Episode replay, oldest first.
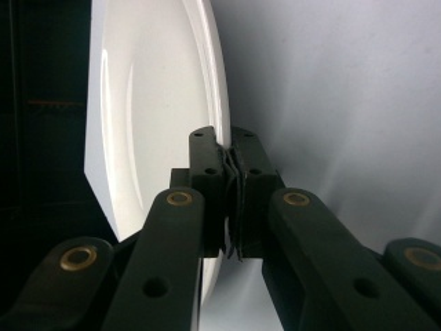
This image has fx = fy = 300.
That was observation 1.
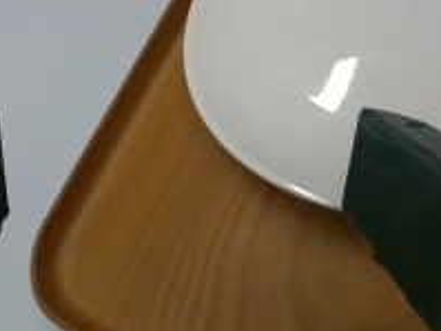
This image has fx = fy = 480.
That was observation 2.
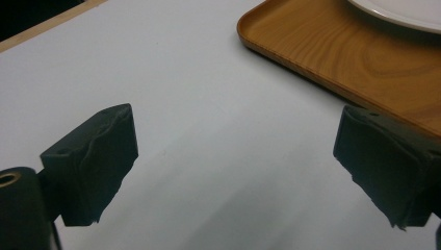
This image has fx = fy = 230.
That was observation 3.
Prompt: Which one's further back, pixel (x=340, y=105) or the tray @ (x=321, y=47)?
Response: tray @ (x=321, y=47)

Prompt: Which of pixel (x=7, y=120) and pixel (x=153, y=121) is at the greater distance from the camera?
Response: pixel (x=7, y=120)

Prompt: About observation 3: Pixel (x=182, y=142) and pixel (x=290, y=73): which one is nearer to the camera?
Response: pixel (x=182, y=142)

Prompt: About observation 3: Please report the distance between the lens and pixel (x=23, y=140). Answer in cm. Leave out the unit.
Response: 19

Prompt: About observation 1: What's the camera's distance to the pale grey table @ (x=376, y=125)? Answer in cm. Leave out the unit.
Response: 9

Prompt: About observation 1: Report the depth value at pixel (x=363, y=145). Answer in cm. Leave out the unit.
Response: 9

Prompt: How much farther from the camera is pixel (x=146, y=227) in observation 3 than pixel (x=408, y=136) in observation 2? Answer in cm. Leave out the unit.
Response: 4

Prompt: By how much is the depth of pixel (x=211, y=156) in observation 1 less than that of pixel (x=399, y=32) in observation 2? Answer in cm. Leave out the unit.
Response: 9

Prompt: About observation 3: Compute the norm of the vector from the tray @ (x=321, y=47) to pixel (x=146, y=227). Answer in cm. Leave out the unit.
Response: 19

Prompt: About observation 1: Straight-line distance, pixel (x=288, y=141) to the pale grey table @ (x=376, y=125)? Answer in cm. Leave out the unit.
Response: 4

